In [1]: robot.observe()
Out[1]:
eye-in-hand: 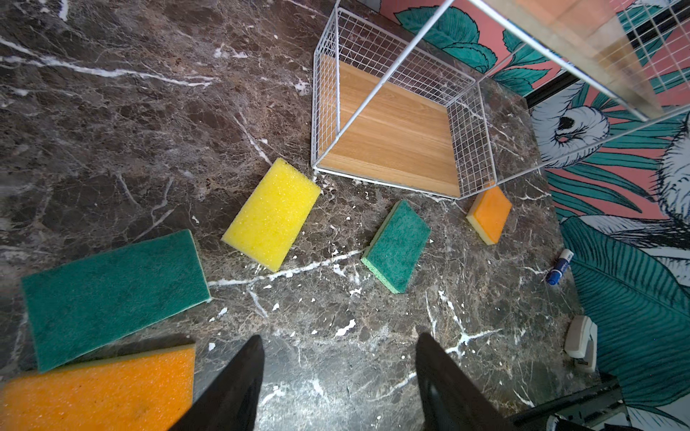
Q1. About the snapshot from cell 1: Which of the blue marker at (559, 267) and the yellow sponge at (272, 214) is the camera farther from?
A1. The blue marker.

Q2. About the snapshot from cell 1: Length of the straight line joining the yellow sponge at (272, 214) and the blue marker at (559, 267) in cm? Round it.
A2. The distance is about 65 centimeters.

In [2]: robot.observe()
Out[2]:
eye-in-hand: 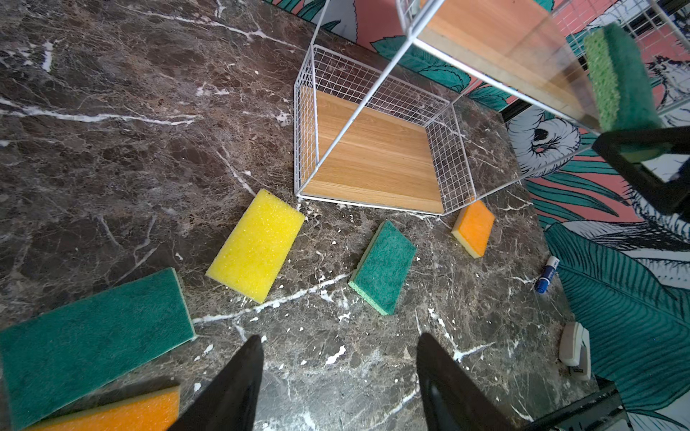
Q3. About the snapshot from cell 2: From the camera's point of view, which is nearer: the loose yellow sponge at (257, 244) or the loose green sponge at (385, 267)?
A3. The closer one is the loose yellow sponge.

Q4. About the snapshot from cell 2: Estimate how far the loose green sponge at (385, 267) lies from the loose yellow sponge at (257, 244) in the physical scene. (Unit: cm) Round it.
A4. Around 18 centimeters.

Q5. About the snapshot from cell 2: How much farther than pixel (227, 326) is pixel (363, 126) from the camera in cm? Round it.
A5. About 19 centimeters.

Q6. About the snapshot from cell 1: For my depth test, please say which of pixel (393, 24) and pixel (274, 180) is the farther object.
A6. Pixel (393, 24), by depth.

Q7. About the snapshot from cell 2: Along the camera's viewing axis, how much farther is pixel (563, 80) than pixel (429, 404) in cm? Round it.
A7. 16 centimeters behind.

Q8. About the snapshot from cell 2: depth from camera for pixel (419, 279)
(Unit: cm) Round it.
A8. The depth is 41 centimeters.

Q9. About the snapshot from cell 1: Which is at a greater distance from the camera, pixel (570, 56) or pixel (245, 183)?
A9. My answer is pixel (245, 183).

